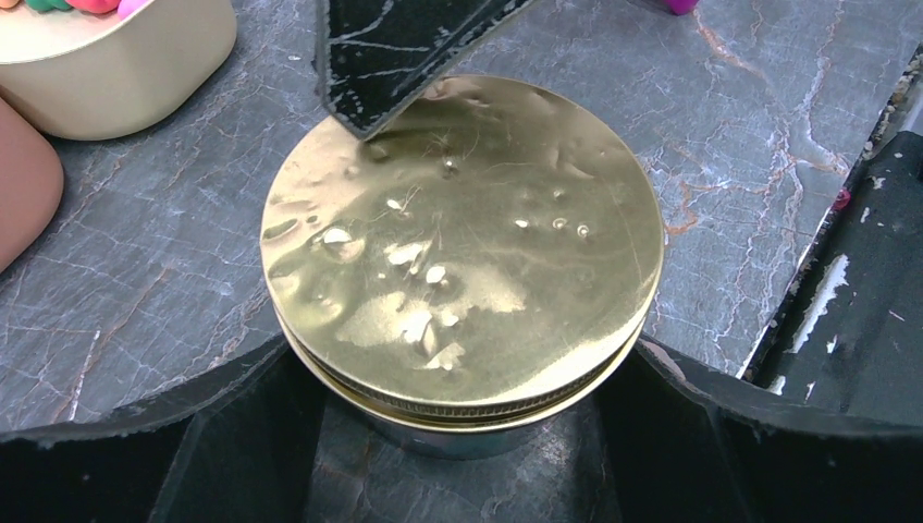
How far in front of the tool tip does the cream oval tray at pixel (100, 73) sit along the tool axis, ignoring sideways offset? 76 mm
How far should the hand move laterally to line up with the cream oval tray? 127 mm left
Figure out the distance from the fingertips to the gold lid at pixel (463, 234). 64 mm
